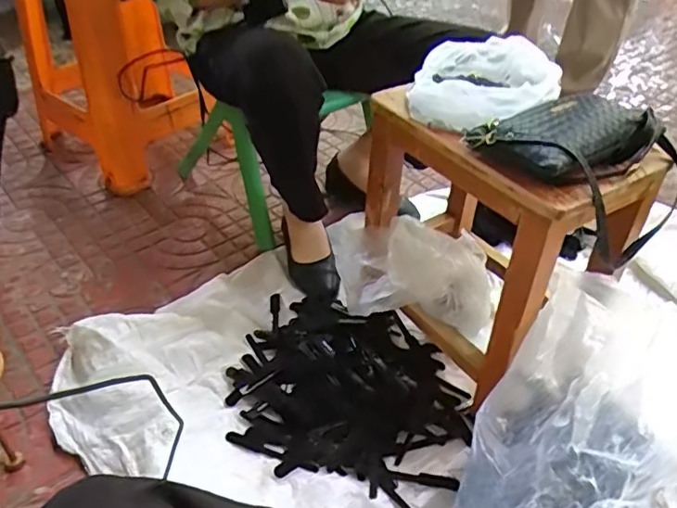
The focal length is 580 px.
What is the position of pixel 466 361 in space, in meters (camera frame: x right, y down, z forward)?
(0.184, 0.155, 0.840)

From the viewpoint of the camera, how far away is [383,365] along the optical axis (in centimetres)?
87.5

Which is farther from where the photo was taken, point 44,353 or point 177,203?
point 177,203

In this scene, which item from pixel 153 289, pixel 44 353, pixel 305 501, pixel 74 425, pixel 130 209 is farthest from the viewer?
pixel 130 209

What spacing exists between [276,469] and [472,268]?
370mm

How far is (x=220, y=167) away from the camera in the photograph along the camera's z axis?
4.328ft

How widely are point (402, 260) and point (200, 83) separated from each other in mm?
573

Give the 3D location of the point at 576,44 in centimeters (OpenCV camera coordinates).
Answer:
(51.2, -45.0, 125.2)

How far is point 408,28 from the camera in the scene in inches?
40.07

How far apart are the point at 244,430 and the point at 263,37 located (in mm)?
528

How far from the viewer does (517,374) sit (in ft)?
2.294

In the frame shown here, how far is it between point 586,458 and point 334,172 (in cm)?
79.6

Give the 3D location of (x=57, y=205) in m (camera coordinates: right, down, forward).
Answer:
(-0.601, -0.104, 1.243)

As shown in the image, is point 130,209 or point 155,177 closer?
point 130,209

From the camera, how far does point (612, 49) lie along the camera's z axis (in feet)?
4.039

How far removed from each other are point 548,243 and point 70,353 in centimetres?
71.1

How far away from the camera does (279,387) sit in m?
0.846

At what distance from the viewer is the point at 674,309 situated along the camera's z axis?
98.6 cm

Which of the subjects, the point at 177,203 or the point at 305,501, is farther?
the point at 177,203

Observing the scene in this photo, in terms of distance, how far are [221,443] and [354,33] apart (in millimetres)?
695

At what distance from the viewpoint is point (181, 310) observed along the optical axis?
950 mm

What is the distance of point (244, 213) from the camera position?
119.4 centimetres

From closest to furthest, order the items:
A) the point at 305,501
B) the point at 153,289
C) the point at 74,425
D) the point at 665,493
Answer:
1. the point at 665,493
2. the point at 305,501
3. the point at 74,425
4. the point at 153,289
